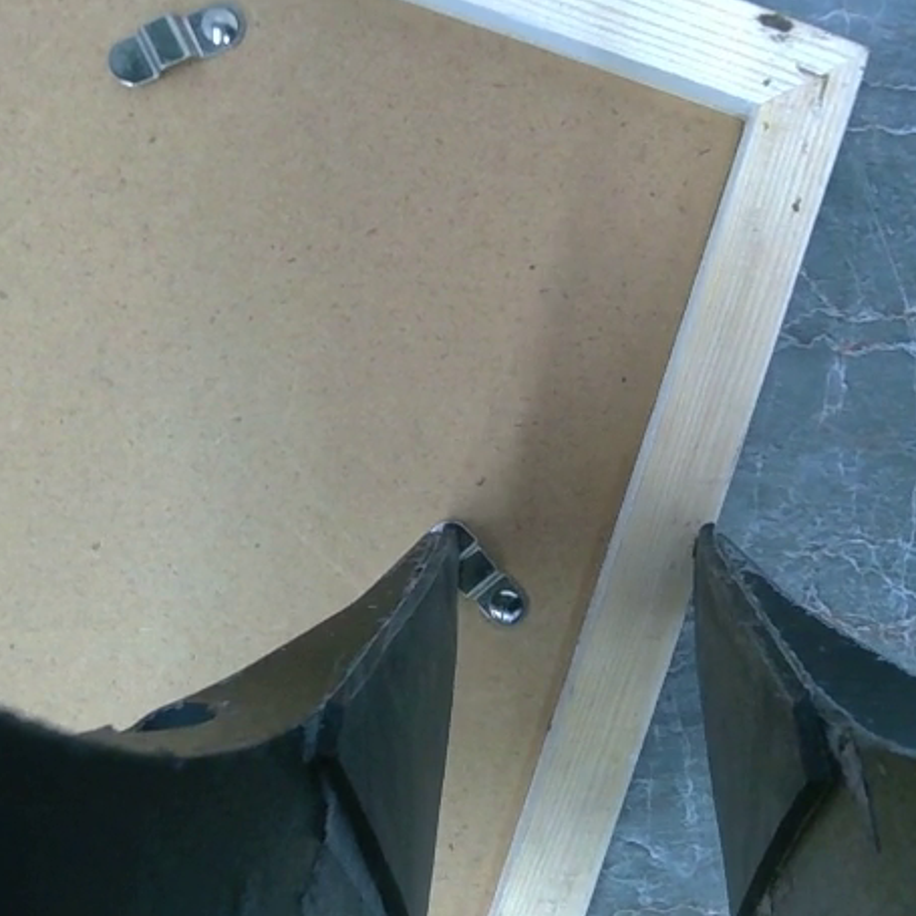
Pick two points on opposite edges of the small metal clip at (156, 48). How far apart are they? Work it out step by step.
Physical size ≈ 2.3 cm
Edges: (109, 67), (242, 14)
Size in the image = √((242 − 109)² + (67 − 14)²) = 143 px
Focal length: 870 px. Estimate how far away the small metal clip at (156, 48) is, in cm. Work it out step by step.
Distance from the camera = focal length × physical size / size in the image = 870 × 2.3 / 143 = 14.0 cm
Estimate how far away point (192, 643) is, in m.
0.155
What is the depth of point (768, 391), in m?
0.166
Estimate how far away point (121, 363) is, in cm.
14.8
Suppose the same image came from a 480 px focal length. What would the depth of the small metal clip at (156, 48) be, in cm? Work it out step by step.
Distance from the camera = focal length × physical size / size in the image = 480 × 2.3 / 143 = 7.7 cm
